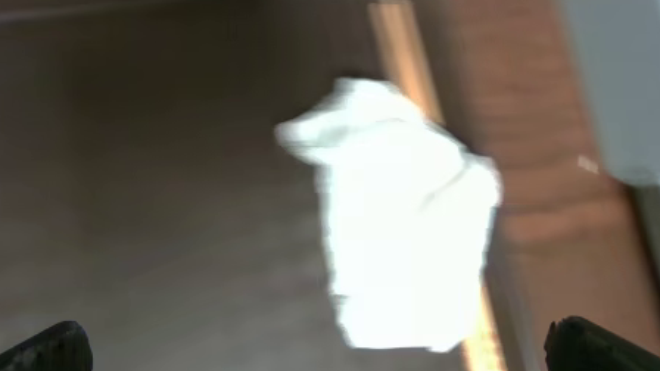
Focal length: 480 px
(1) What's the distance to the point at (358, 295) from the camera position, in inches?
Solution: Approximately 8.2 in
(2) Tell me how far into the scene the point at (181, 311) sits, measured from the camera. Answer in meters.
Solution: Approximately 0.195 m
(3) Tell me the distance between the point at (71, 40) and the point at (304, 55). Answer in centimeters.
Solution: Approximately 9.9 cm
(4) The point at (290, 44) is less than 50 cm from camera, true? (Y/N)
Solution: Y
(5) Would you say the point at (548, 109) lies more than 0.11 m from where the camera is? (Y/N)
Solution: Y
